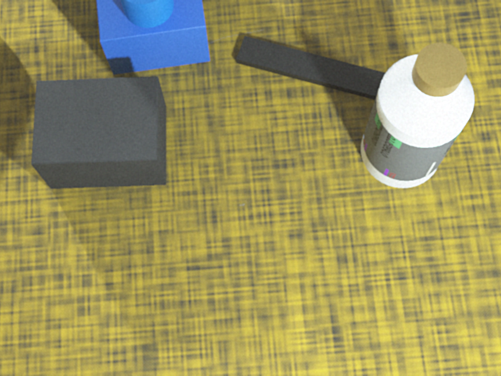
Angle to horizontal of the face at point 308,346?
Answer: 0 deg
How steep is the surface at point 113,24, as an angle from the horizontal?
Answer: 0 deg
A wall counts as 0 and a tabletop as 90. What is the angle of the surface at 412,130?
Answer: 32 deg
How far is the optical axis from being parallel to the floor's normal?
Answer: 19 deg
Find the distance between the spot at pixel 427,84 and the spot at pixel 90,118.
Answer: 233 millimeters
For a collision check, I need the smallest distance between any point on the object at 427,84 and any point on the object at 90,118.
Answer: 149 millimeters
